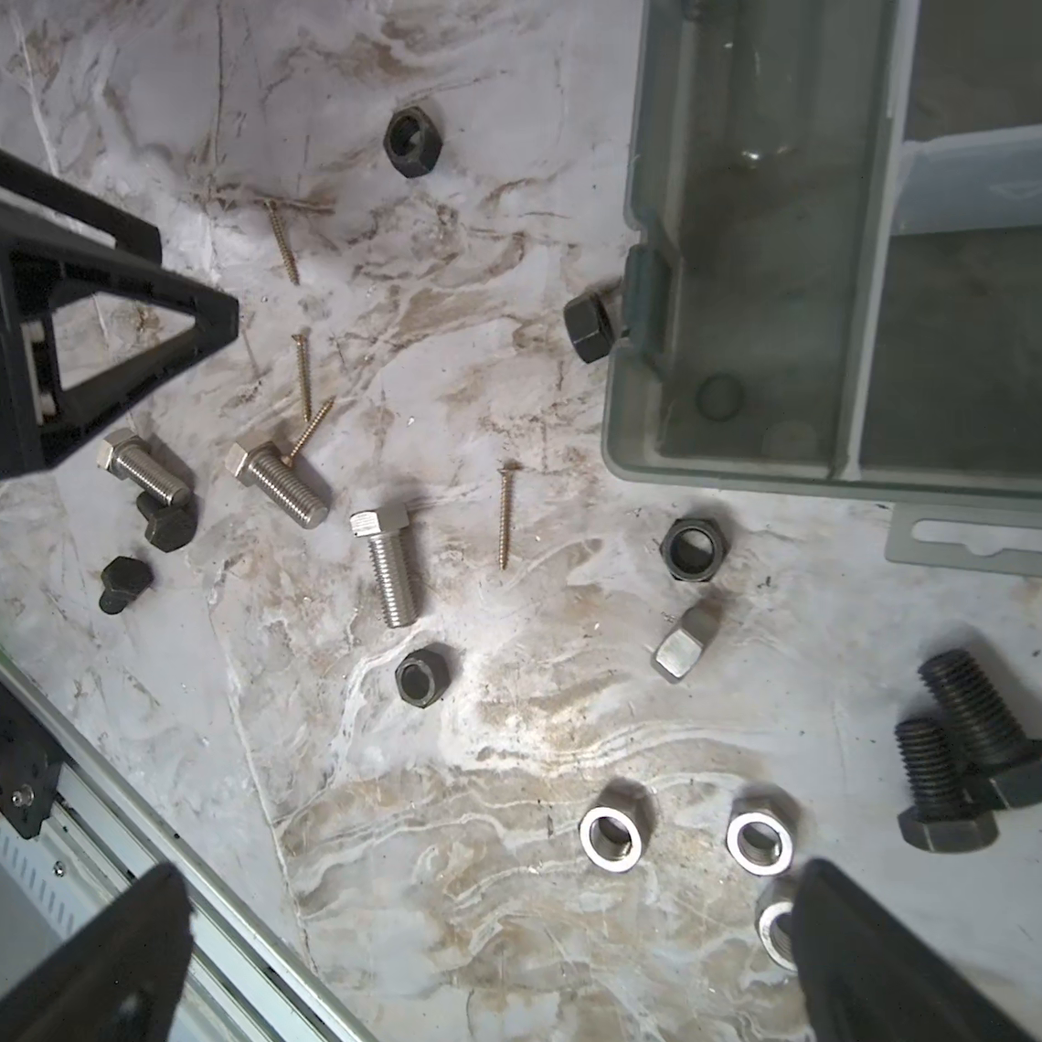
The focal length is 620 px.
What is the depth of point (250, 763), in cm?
32.9
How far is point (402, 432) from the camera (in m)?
0.274
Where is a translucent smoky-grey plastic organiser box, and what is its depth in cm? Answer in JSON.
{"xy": [1002, 287], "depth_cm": 18.1}
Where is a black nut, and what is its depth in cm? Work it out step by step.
Pixel: (410, 139)
Opposite edges: (396, 112), (427, 173)
Size in the image = sqrt((427 - 396)^2 + (173 - 112)^2) = 68 px
Physical size ≈ 2.7 cm
Distance = focal length * physical size / size in the image = 620 * 2.7 / 68 = 24.6 cm
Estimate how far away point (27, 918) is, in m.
0.430
